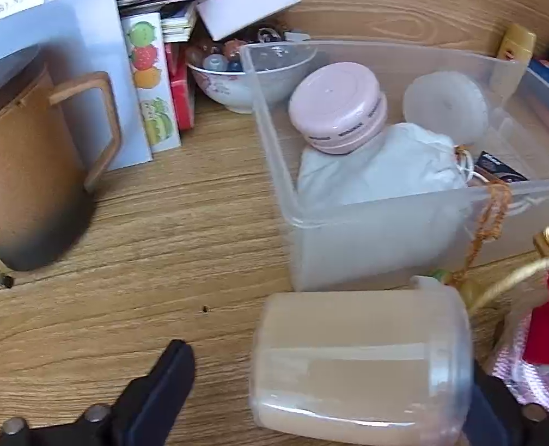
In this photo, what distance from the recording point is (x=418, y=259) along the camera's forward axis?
0.487 feet

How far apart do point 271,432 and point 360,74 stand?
20.6 centimetres

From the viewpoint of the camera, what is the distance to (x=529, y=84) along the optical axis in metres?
0.224

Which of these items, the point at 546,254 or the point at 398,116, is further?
the point at 398,116

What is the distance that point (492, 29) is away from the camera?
1.007 feet

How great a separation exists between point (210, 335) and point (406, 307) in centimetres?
9.8

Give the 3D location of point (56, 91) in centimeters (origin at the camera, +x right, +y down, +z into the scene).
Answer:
(-12.1, -7.4, 14.6)

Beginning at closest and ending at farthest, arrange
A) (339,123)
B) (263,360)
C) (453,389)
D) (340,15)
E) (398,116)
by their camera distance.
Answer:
(453,389)
(263,360)
(339,123)
(398,116)
(340,15)

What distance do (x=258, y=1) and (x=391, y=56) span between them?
0.108 metres

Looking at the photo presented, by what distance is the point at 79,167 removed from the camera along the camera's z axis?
18.6 cm

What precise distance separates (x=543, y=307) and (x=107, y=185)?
0.272m

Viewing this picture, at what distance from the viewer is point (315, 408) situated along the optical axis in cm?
8.9

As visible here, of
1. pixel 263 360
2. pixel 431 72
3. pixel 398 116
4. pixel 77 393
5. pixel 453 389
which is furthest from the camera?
pixel 398 116

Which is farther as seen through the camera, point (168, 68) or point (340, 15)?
point (340, 15)

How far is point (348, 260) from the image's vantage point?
134 millimetres

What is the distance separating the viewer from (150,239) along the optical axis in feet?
0.637

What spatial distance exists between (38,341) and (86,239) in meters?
0.073

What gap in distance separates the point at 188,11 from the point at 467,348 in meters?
0.244

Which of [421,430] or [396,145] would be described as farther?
[396,145]

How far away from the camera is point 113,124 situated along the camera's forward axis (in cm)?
17.5

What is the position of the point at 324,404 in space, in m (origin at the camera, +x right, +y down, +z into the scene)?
(0.014, 0.054, 0.088)

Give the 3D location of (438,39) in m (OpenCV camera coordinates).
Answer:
(0.184, -0.224, 0.320)

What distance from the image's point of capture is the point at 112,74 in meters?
0.183
